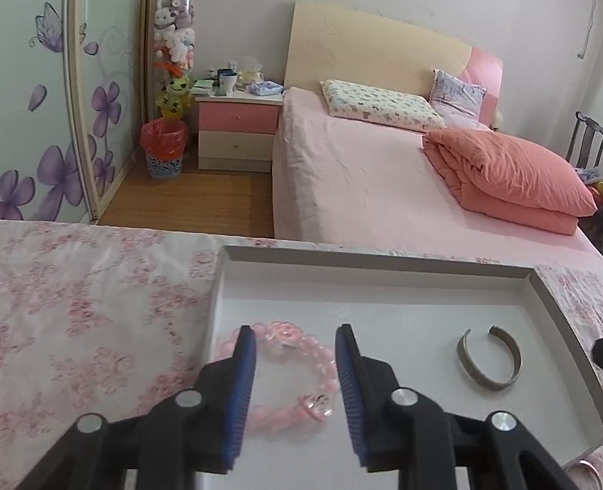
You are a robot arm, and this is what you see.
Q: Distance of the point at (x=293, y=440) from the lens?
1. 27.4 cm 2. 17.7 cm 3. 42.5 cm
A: 2.
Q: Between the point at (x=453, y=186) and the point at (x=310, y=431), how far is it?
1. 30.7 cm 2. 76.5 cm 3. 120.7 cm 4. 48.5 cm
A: 3.
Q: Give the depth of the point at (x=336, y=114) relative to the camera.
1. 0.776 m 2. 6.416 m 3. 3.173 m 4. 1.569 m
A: 4.
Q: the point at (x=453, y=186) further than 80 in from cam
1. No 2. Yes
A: 1.
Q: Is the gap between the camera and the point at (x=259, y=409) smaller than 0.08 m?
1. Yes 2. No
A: 2.
